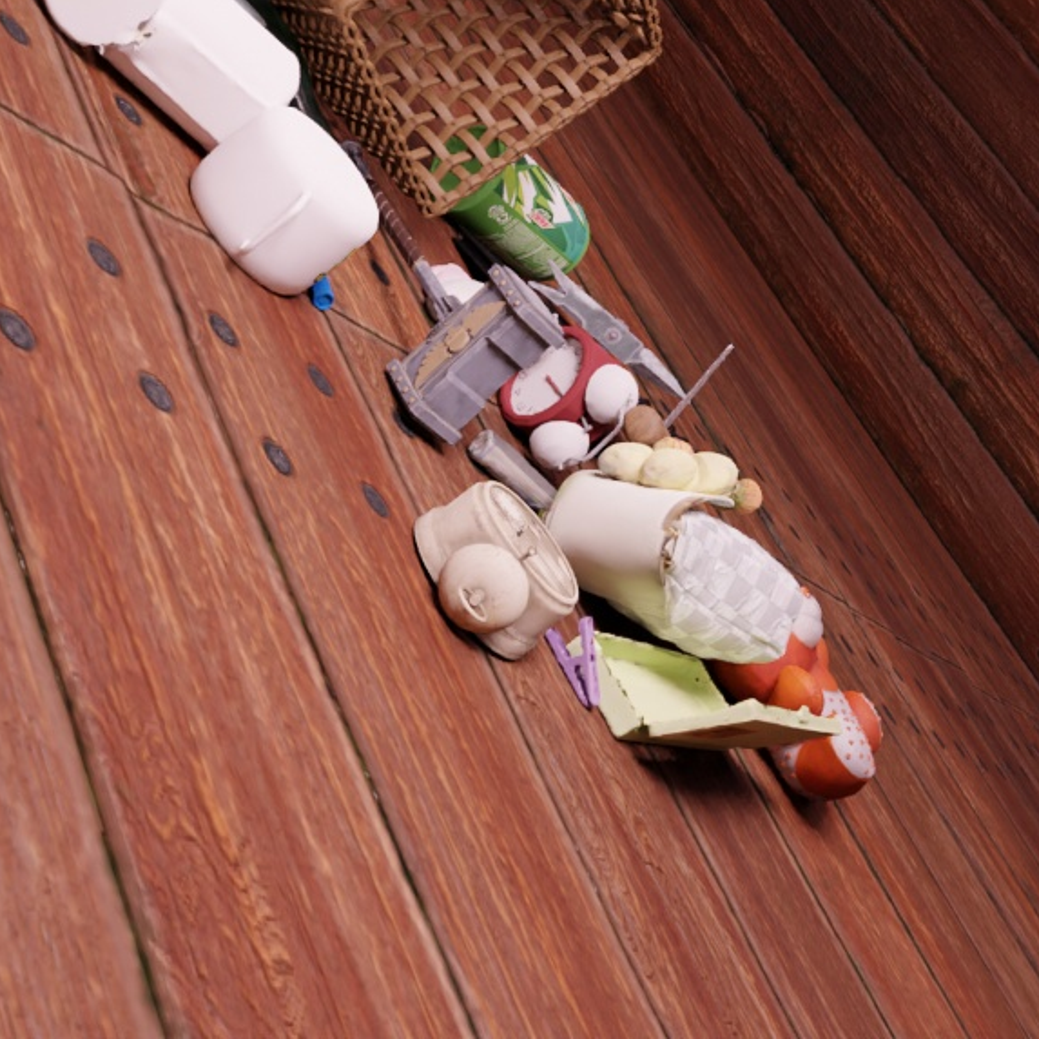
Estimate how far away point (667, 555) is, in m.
1.014
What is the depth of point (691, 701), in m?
0.986
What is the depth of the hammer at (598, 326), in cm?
135.0
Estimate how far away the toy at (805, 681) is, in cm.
118.8
